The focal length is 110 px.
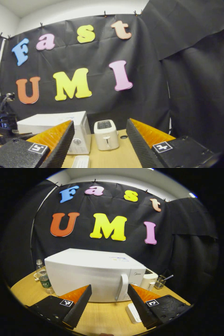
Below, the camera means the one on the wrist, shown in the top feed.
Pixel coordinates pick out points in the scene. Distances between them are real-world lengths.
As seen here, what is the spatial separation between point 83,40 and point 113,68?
1.512ft

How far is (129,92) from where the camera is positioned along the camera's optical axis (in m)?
0.964

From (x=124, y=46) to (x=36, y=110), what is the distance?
3.791ft

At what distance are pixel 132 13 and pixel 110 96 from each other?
123.8cm

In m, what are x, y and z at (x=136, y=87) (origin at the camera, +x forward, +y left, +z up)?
(0.976, -0.230, -0.033)

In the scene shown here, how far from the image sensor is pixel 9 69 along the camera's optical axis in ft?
2.408

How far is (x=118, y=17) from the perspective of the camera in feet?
3.557

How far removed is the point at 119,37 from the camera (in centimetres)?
103.1

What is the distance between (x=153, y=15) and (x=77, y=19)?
87.8cm

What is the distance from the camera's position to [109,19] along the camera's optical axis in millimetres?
1078

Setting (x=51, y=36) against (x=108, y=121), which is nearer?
(x=108, y=121)

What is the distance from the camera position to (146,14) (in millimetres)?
965

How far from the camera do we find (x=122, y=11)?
1.132 meters

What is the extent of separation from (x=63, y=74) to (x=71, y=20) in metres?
0.780

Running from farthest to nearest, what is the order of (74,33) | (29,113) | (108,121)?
(74,33) > (29,113) > (108,121)

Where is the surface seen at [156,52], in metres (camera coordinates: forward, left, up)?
(0.999, -0.473, 0.363)

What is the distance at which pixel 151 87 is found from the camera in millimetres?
969

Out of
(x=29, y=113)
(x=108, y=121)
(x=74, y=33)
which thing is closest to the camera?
(x=108, y=121)

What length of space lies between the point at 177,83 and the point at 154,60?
1.182ft

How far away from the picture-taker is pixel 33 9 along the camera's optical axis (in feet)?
4.321

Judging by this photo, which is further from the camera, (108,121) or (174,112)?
(174,112)

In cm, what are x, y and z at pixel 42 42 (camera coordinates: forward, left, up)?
(89.0, 72.8, 50.3)
